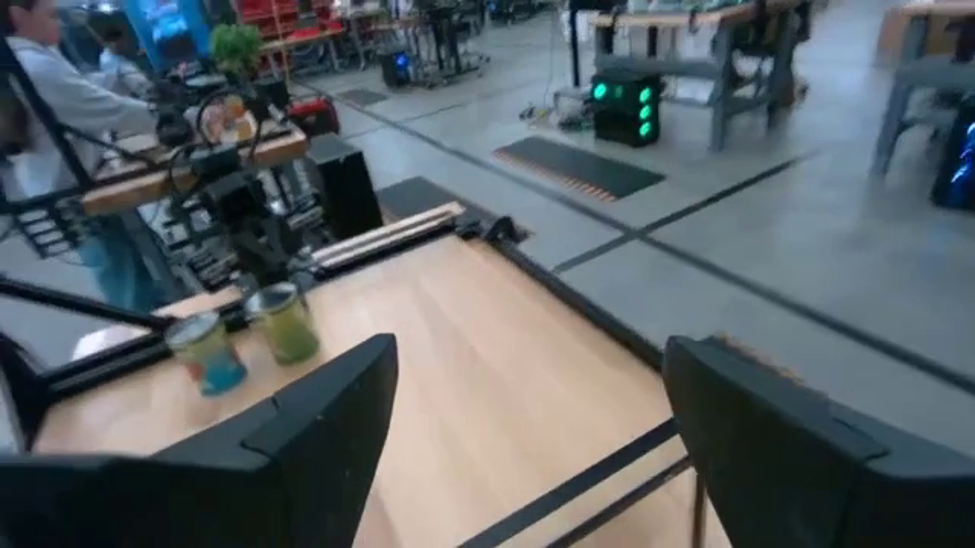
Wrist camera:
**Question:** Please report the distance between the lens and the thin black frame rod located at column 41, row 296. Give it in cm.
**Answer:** 67 cm

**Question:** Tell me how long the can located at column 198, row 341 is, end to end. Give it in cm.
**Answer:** 11 cm

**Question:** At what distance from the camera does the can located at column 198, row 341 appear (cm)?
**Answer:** 63 cm

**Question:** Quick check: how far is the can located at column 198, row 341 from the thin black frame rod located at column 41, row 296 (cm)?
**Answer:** 25 cm

